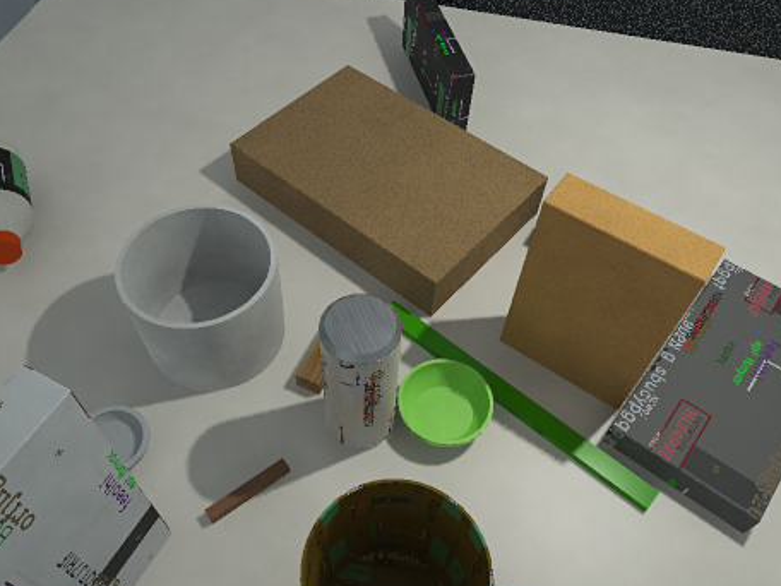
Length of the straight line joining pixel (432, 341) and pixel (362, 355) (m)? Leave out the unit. 0.17
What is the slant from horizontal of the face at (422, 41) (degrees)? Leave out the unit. 90
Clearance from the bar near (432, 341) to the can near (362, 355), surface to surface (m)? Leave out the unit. 0.06
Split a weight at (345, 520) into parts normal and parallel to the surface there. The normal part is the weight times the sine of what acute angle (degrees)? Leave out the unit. 1
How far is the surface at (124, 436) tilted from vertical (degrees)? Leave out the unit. 90
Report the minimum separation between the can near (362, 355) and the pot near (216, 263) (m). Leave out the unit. 0.06
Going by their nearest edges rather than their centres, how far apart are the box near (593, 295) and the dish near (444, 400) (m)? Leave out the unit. 0.05
